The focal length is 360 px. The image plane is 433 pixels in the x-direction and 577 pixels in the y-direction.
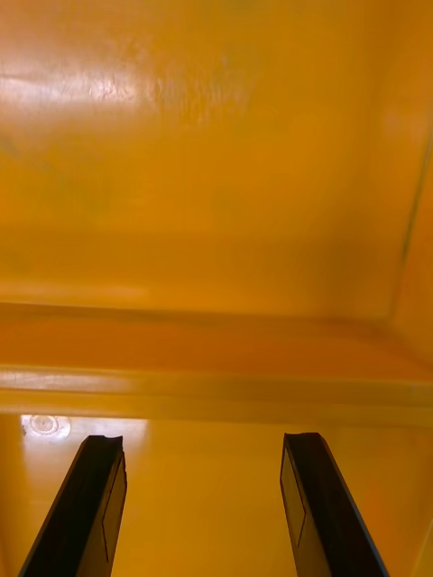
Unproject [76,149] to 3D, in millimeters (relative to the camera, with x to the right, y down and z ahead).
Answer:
(-76, -76, 205)

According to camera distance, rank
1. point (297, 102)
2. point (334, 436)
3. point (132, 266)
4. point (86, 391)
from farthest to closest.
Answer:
point (334, 436)
point (132, 266)
point (297, 102)
point (86, 391)

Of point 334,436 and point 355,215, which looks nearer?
point 355,215

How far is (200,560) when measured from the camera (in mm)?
307

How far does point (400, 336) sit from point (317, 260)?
7.2cm

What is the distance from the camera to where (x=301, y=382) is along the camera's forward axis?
18.0cm

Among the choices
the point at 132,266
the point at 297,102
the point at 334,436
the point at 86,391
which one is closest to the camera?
the point at 86,391

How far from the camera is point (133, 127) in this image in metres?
0.202

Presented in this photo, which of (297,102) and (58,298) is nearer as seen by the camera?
(297,102)

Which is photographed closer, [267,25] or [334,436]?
[267,25]

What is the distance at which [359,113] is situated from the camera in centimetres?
20.1

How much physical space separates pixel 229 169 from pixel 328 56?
8.0 cm

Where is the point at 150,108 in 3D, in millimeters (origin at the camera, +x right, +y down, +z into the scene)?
(-33, -97, 199)

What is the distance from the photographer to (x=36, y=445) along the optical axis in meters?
0.268

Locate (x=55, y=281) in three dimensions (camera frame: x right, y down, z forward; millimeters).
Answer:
(-99, 1, 229)

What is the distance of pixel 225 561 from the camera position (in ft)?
1.012

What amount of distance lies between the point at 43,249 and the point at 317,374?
178mm

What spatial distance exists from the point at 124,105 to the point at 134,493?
28.4cm

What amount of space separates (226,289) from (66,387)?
111mm

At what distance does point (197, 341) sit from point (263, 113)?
13.6cm

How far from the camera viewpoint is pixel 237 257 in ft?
0.741

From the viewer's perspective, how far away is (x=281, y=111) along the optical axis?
0.200m

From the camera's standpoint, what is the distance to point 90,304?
23.4 centimetres
